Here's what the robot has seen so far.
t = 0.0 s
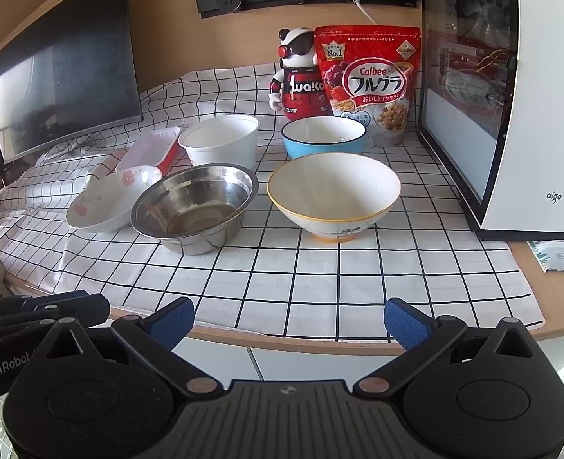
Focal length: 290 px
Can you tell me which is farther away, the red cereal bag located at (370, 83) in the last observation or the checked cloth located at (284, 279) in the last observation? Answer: the red cereal bag
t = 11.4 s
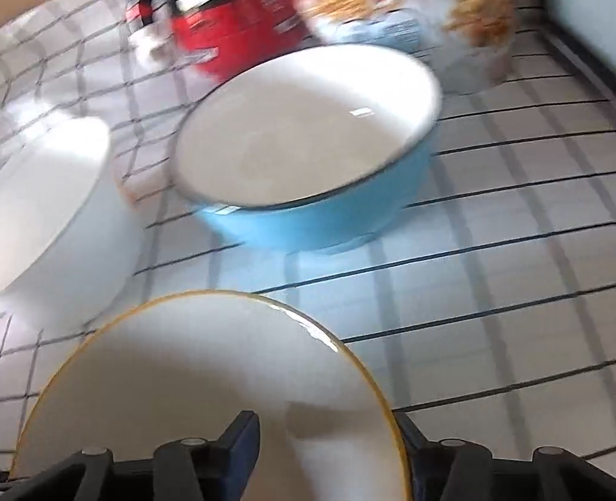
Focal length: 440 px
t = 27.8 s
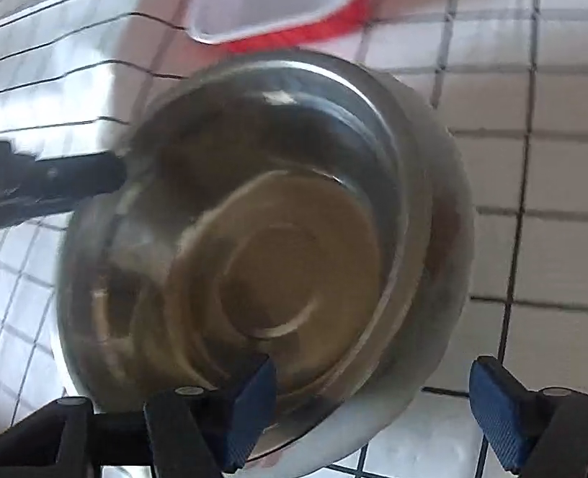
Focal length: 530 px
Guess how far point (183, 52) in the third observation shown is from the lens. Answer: 13.5 in
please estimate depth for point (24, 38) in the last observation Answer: 17.0 in
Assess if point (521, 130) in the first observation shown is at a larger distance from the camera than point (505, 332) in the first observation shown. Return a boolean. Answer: true
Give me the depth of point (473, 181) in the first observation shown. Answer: 13.2 in
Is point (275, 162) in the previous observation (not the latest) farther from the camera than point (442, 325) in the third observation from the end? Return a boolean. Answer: true
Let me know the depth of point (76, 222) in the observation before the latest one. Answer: 8.4 in
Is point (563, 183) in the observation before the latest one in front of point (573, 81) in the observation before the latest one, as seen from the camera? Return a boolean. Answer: true
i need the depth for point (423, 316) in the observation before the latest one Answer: 8.2 in
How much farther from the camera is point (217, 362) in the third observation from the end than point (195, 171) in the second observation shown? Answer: 2.1 in
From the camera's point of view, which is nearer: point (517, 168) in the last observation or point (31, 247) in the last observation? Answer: point (517, 168) in the last observation
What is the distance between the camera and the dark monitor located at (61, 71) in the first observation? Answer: 20.9 in
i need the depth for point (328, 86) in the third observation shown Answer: 6.6 in
